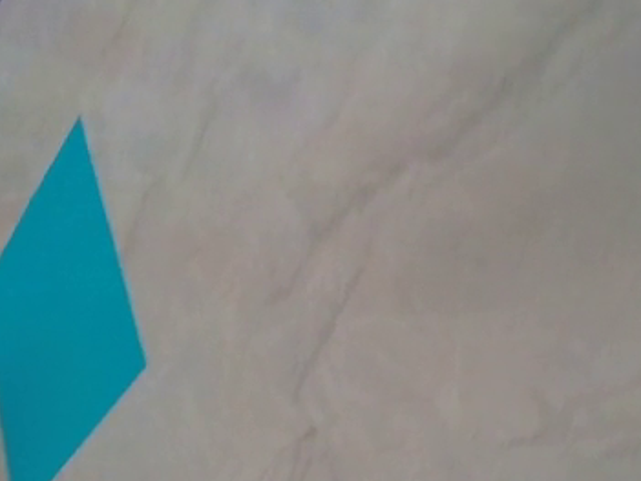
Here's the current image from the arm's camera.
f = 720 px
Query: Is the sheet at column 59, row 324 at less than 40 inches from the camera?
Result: yes
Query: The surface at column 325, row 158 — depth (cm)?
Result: approximately 30.6 centimeters
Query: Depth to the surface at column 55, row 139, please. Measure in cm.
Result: approximately 52.4 centimeters
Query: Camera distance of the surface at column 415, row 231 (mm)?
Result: approximately 262 millimeters
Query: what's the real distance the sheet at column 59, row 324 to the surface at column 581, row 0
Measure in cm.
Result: approximately 37.8 centimeters
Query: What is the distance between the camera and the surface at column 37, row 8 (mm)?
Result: approximately 588 millimeters
